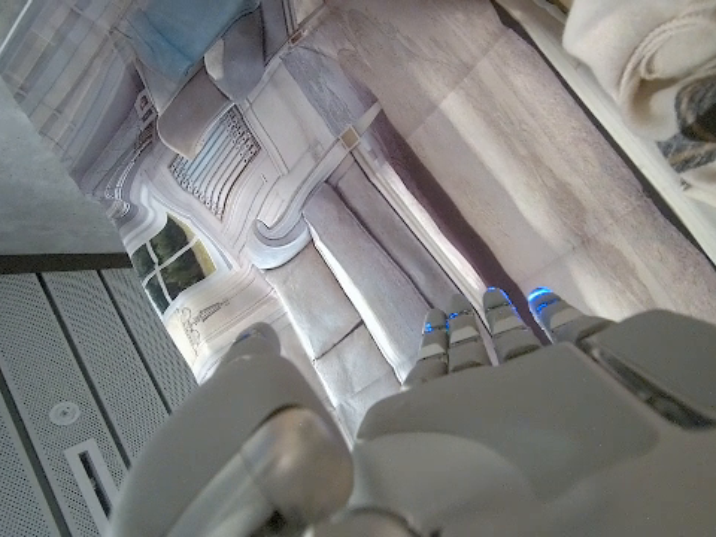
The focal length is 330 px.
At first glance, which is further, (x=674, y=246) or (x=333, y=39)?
(x=333, y=39)

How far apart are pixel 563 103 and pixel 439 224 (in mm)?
185

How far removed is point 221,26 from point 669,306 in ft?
2.763

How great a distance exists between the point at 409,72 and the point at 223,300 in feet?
1.750

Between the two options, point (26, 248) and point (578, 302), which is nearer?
point (578, 302)

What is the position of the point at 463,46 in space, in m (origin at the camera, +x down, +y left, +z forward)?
(-0.250, -0.131, 0.413)

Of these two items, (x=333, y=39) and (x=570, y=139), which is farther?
(x=333, y=39)

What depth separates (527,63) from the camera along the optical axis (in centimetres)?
37.9

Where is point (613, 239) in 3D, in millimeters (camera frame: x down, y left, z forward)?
(-30, -294, 365)

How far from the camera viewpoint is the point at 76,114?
87.9cm

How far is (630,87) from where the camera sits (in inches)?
7.35

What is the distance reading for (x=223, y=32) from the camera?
0.668 meters

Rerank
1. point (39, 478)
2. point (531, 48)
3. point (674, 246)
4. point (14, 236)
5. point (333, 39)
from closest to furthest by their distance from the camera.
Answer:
point (674, 246) → point (531, 48) → point (333, 39) → point (39, 478) → point (14, 236)

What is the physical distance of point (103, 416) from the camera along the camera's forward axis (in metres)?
1.168

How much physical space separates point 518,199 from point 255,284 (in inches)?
20.28

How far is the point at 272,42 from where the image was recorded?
1.837 feet

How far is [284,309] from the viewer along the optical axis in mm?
665

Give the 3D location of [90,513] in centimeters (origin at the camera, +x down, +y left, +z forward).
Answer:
(68.0, 80.2, 100.9)

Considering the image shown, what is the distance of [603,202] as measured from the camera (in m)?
0.365

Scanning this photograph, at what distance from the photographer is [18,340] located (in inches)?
45.21

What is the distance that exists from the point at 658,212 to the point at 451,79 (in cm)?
27.4

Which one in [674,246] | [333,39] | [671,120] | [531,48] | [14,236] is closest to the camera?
[671,120]

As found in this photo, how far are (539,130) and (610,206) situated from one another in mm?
114
